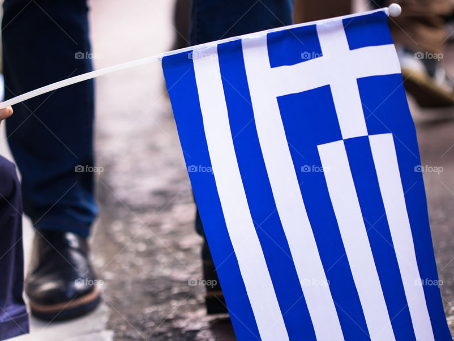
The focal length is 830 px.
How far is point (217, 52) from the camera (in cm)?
89.6
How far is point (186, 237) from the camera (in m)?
1.391
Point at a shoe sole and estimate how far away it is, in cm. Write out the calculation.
Pixel: (67, 307)
Opposite edges: (31, 314), (100, 301)
Apparent size = √((100 - 31)² + (314 - 301)²) = 70 px
Actual size ≈ 9.6 cm
Depth = focal length · actual size / apparent size = 830 · 9.6 / 70 = 113.8 cm
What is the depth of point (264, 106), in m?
0.896
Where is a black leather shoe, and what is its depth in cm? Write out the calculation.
Pixel: (60, 276)
Opposite edges: (56, 231), (65, 318)
Apparent size = √((65 - 56)² + (318 - 231)²) = 87 px
Actual size ≈ 12.3 cm
Depth = focal length · actual size / apparent size = 830 · 12.3 / 87 = 117.3 cm
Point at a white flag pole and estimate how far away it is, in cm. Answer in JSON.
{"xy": [148, 60], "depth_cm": 88.6}
